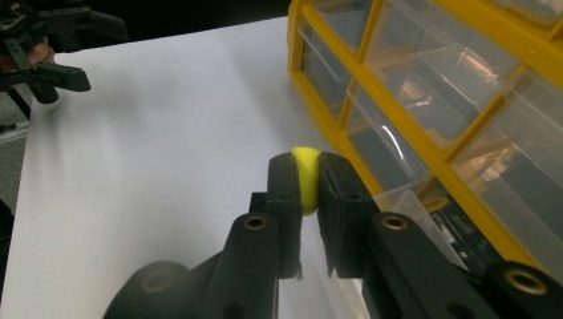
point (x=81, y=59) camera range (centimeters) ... 44.7
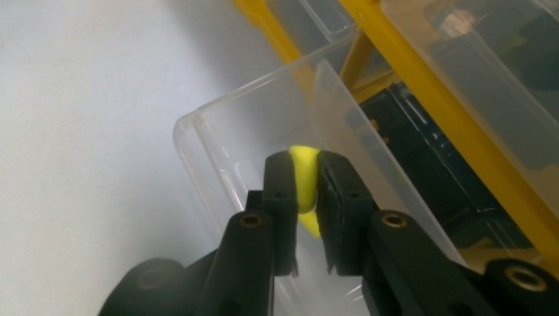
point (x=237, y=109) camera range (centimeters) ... 23.6
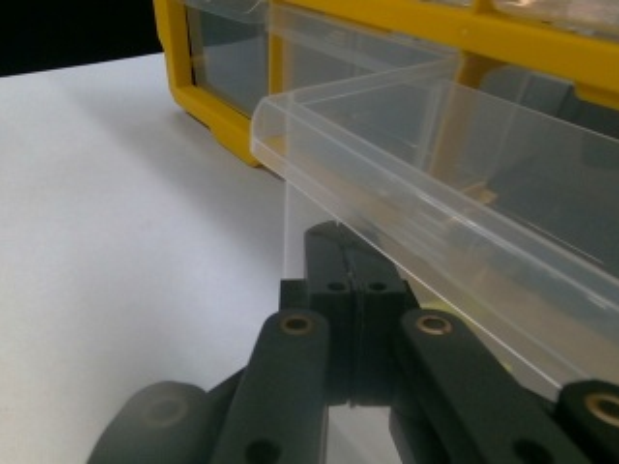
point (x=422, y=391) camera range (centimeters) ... 6.1
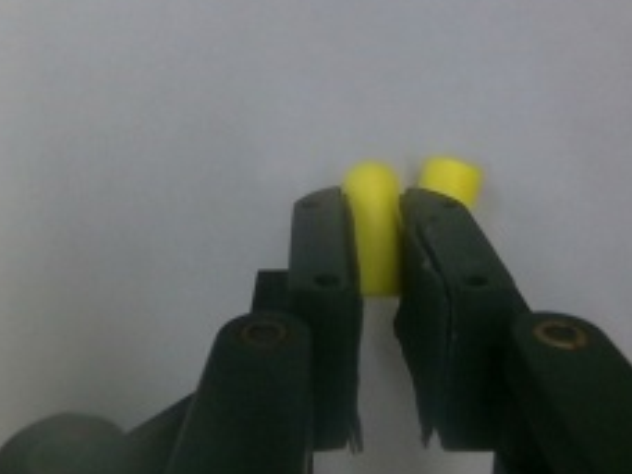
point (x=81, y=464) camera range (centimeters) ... 5.6
